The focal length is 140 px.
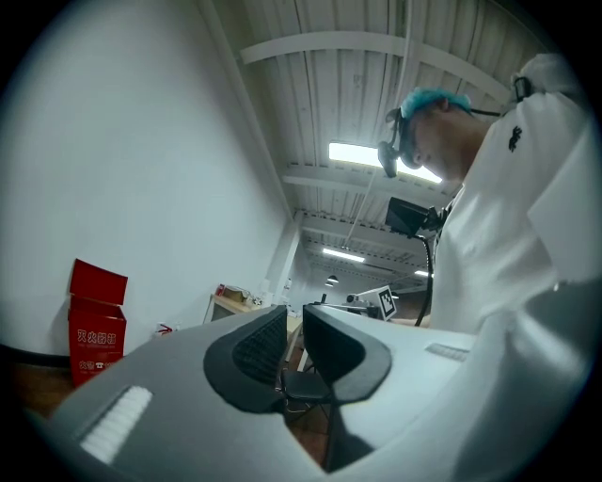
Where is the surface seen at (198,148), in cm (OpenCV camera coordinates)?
(-58.3, -52.2, 61.6)

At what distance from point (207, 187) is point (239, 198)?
0.299 meters

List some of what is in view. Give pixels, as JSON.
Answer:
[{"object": "ribbed white ceiling", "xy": [377, 86]}]

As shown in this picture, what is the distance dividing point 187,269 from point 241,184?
72.7 cm

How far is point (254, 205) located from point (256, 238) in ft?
1.109

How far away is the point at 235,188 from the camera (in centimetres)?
98.2

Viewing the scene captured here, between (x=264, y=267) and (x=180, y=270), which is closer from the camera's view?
(x=180, y=270)

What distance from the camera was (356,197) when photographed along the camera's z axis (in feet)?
4.972

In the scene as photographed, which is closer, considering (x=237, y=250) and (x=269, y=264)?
(x=237, y=250)

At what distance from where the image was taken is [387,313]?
232mm

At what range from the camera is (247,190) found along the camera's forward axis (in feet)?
3.647

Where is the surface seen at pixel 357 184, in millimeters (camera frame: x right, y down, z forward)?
(503, -498, 1180)

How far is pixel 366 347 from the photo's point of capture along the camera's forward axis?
49 mm

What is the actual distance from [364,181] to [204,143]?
1.260 m

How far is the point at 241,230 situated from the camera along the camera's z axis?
1147 mm

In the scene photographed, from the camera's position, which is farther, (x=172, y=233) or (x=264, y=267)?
(x=264, y=267)

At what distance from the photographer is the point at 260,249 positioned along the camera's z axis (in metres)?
1.507

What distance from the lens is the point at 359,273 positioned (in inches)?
109.59
